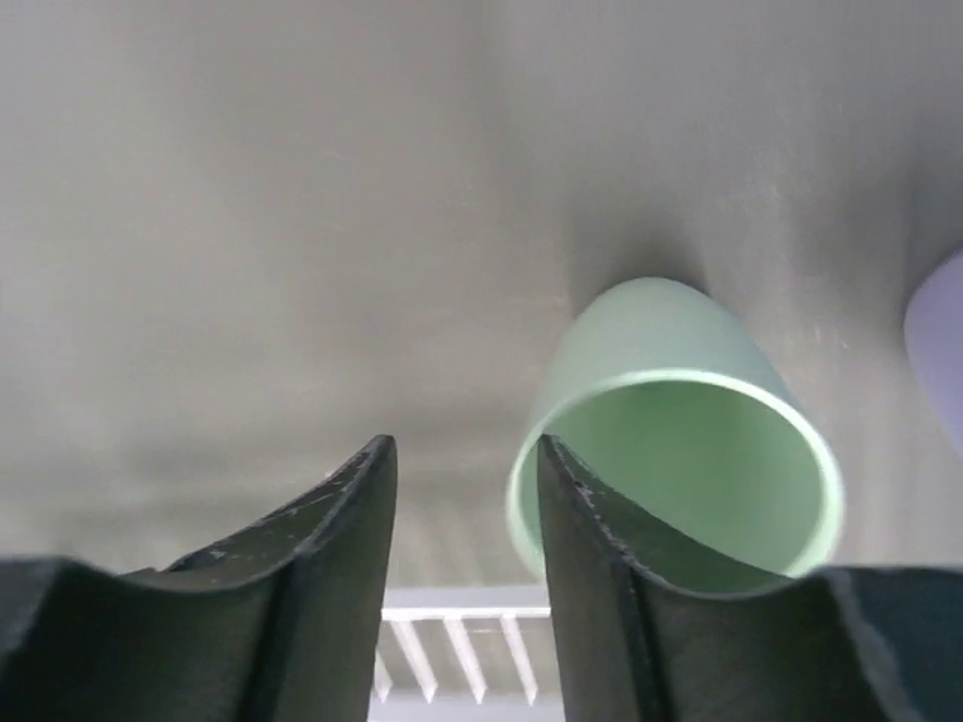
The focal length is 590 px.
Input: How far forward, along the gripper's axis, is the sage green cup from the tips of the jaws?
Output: 0.054 m.
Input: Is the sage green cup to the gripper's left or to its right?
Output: Right.
